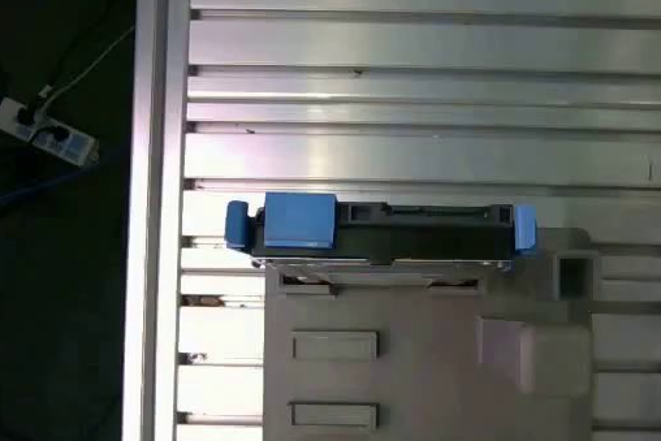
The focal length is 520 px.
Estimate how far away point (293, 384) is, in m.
0.336
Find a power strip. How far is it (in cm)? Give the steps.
Location: (80, 148)
Edge pixels: (39, 149), (54, 120)
Span in pixels = sqrt((54 - 39)^2 + (149 - 120)^2) = 33 px
Physical span ≈ 7.3 cm
Depth = focal length * physical span / span in pixels = 520 * 7.3 / 33 = 115.0 cm
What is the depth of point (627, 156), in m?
0.350
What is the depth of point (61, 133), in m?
1.154
